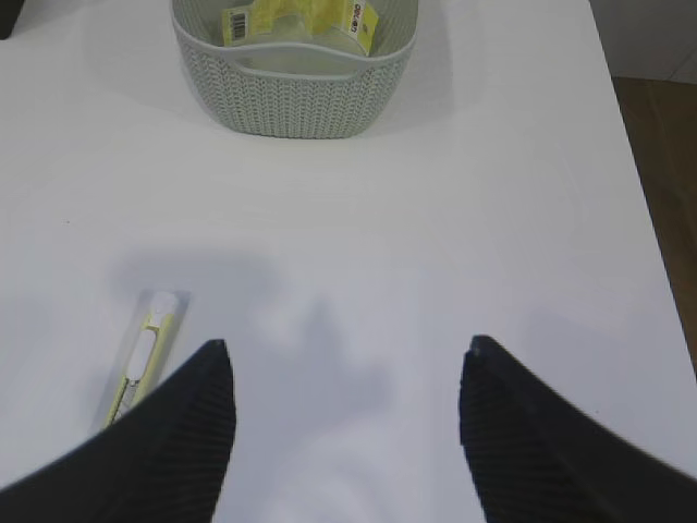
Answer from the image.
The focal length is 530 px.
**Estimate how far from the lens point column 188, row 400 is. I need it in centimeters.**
Point column 188, row 400 sits about 9 cm away.

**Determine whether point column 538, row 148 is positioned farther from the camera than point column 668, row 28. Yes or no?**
No.

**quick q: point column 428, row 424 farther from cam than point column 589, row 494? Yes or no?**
Yes.

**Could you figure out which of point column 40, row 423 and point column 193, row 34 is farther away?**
Probably point column 193, row 34.

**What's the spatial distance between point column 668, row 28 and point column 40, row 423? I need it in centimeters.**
Approximately 147 cm.

